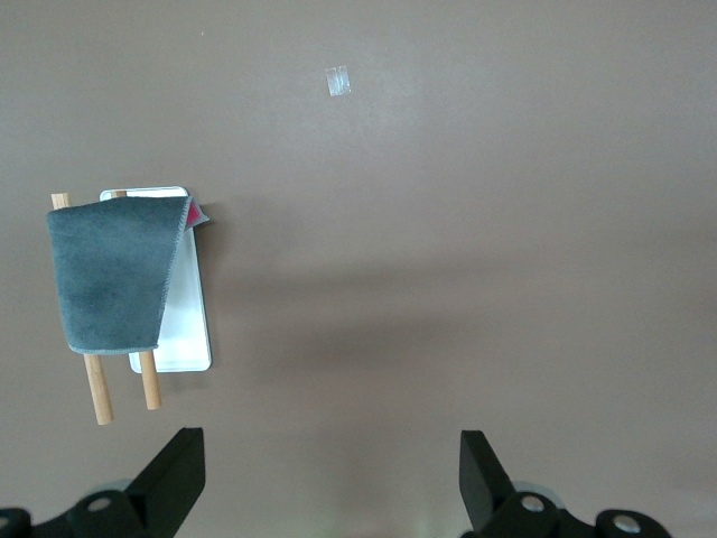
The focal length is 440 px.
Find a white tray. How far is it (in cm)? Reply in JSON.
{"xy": [183, 352], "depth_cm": 56.7}
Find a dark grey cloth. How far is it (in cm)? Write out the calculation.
Pixel: (115, 246)
Endpoints: (119, 198), (119, 353)
Apparent size = 353 - 198 = 155 px
Actual size ≈ 15.5 cm
Depth = focal length × actual size / apparent size = 440 × 15.5 / 155 = 44.0 cm
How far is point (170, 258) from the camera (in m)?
0.45
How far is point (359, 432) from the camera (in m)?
0.59
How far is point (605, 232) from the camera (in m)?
0.53
